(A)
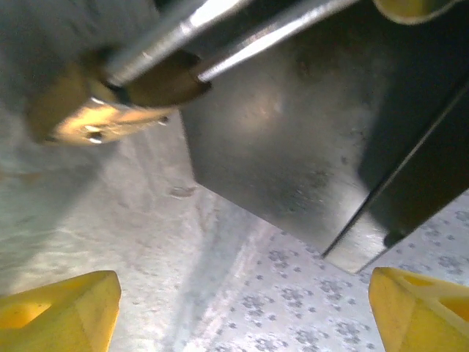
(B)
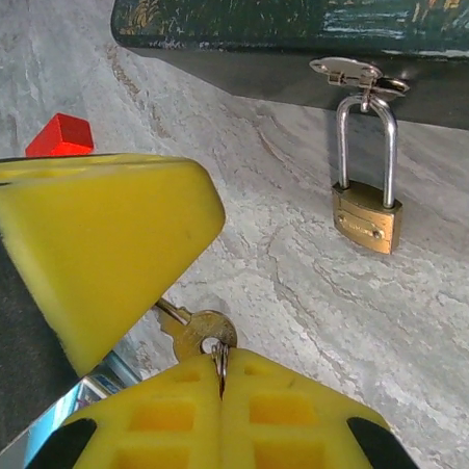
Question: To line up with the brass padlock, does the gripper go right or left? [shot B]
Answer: right

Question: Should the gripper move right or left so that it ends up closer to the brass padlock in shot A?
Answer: left

